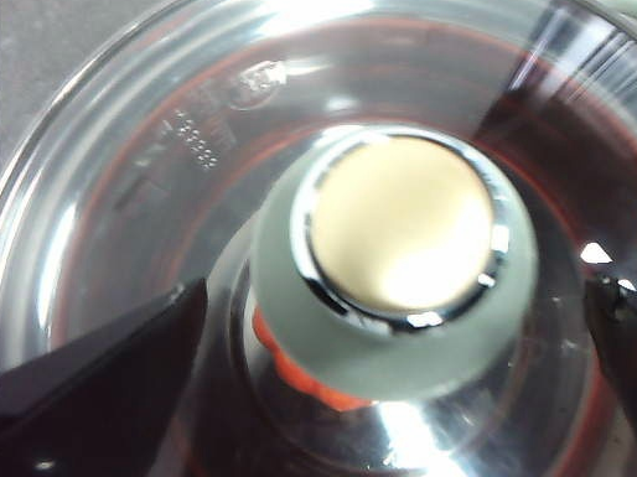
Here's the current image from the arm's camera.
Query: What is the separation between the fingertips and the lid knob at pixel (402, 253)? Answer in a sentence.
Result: The gap between the jaw tips and the lid knob at pixel (402, 253) is about 1.7 centimeters.
